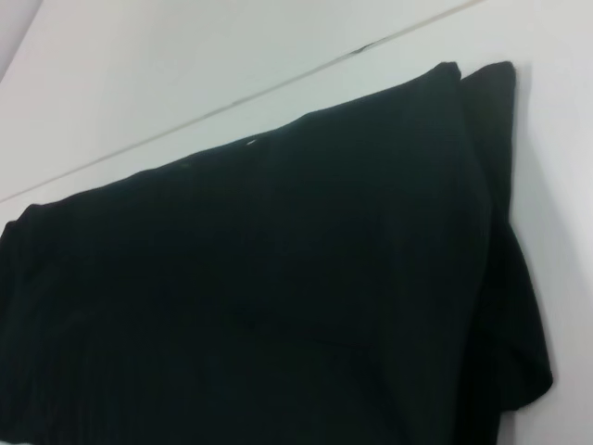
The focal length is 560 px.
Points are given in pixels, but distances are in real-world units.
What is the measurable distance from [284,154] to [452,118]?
11.0cm

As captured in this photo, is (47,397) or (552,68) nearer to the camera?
(552,68)

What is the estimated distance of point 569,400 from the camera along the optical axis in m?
0.205

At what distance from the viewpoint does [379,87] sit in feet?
1.151

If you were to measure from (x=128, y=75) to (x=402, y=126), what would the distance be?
393 millimetres

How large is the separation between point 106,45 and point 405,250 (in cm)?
56.4

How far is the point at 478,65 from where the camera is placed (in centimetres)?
31.1

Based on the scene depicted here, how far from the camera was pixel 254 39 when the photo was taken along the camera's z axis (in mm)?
477

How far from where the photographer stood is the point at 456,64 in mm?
318

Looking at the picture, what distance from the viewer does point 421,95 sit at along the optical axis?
1.036 feet

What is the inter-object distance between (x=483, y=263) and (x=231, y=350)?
0.143 meters

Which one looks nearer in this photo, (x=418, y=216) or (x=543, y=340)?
(x=543, y=340)

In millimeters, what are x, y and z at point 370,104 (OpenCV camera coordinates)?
(41, -73, 337)

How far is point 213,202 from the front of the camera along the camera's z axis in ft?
1.232

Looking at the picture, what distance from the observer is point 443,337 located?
240mm

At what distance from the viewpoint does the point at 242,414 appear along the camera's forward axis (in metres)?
0.283

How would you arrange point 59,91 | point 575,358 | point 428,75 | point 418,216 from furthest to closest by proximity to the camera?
1. point 59,91
2. point 428,75
3. point 418,216
4. point 575,358

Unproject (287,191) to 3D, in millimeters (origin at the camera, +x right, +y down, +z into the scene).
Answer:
(-8, -20, 339)

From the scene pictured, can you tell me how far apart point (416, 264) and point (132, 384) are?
0.630 ft

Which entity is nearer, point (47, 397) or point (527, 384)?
point (527, 384)

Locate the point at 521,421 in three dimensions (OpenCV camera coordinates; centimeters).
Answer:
(8.2, 7.3, 21.1)

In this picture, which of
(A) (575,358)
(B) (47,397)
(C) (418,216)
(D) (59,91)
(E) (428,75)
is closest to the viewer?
(A) (575,358)

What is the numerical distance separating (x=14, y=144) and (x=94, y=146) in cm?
22.2
